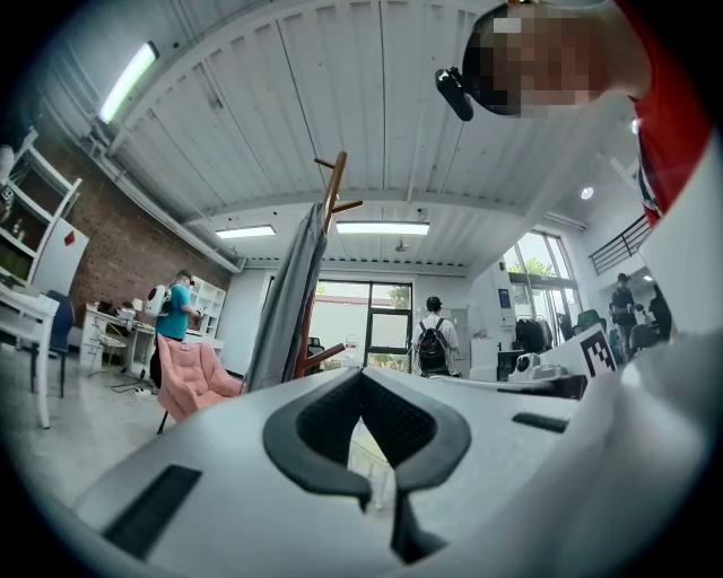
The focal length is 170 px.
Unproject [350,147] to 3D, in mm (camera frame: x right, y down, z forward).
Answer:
(-107, -1459, 1477)

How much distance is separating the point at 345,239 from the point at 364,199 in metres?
1.199

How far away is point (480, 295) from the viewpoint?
3.456 m

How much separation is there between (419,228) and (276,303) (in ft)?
7.125

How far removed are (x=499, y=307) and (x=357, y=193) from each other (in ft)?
12.771

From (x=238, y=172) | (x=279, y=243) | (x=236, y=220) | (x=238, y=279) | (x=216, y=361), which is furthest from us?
(x=238, y=279)

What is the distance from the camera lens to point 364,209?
7.651 ft

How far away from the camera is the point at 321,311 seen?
3750 mm

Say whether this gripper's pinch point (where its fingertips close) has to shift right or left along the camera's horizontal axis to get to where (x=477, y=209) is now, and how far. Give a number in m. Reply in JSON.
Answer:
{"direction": "right", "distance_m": 1.520}

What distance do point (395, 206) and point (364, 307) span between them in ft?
7.325

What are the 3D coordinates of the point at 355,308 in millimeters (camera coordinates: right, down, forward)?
(-129, 473, 3731)

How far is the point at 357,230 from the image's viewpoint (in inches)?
86.30

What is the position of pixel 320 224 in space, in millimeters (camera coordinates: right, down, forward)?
(-84, -131, 335)

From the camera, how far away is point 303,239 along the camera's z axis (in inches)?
11.22

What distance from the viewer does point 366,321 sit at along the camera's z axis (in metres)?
3.636

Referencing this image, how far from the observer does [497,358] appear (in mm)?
2574

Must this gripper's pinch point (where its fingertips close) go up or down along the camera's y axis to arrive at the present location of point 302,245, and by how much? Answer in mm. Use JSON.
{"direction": "up", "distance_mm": 126}

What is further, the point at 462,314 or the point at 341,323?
the point at 341,323

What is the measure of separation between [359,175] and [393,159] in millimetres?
440

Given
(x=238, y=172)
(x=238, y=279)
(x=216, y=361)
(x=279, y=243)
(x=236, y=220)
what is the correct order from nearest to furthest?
(x=216, y=361)
(x=238, y=172)
(x=236, y=220)
(x=279, y=243)
(x=238, y=279)

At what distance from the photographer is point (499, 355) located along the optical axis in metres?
2.767

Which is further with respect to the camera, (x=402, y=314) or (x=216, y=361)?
(x=402, y=314)

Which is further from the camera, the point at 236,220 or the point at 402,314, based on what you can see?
the point at 402,314

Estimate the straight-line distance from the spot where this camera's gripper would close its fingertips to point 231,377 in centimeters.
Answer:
200.9

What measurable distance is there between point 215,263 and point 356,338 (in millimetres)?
3848

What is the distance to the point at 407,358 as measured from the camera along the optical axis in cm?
338.8

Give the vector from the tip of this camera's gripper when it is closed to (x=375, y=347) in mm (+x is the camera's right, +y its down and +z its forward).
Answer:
(298, 1215, 3375)
